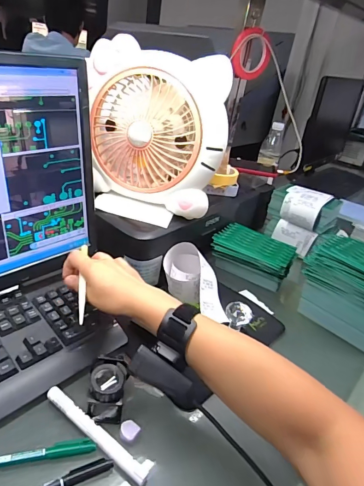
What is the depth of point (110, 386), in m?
0.374
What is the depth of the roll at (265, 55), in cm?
85.6
